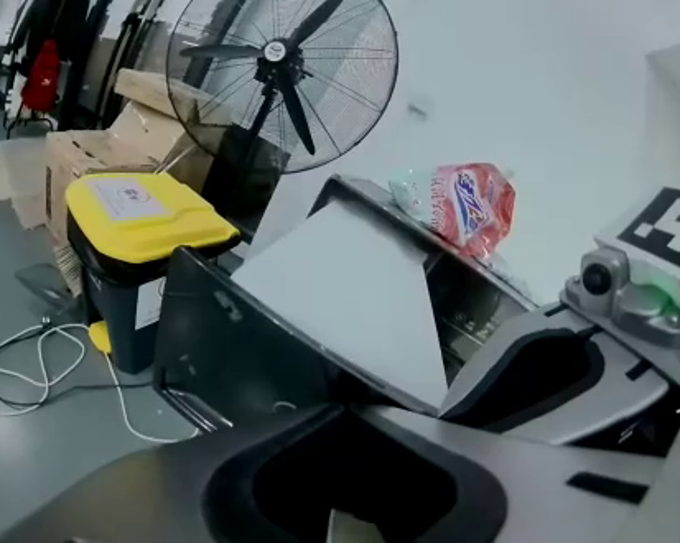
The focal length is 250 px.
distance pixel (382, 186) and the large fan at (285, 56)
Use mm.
About 630 millimetres.
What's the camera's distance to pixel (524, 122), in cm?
About 84.4 centimetres.
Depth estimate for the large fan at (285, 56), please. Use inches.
About 26.2 inches.
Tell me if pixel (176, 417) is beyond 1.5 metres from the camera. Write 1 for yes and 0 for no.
0
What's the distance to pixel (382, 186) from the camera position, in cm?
About 106.1 centimetres.
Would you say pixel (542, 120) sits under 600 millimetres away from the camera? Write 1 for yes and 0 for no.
0
